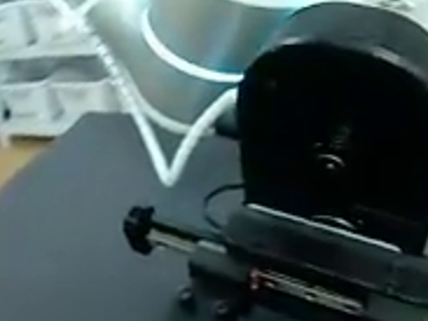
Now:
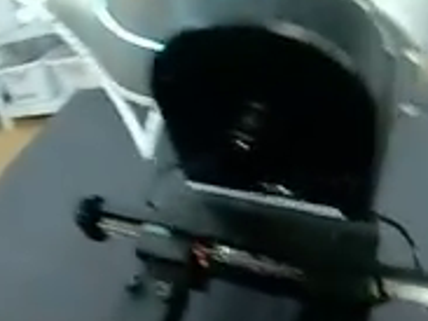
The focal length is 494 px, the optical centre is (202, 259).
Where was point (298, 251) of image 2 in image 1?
[357, 282]
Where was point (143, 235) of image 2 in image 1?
[198, 251]
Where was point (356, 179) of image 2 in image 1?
[417, 218]
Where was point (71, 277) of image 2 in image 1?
[68, 297]
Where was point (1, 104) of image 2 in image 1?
out of view
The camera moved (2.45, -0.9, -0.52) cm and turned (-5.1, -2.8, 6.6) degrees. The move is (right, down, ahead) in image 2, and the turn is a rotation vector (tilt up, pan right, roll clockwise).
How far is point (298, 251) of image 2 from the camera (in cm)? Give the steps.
In image 1: (357, 282)
Lens distortion: too large to triangulate
Estimated depth ~ 15.4 cm
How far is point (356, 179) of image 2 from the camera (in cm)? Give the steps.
In image 1: (417, 218)
Lens distortion: too large to triangulate
Estimated depth ~ 13.9 cm
